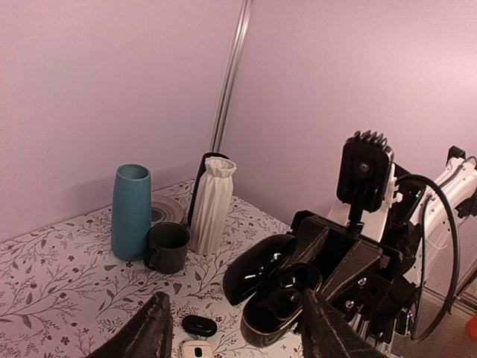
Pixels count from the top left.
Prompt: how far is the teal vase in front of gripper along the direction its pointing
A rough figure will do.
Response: The teal vase: 34 cm.

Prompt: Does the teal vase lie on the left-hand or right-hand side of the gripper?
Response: It's left for the teal vase.

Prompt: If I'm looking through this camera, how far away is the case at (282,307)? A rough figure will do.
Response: Estimated at 11 cm.

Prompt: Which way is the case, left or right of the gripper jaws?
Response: Looks like right.

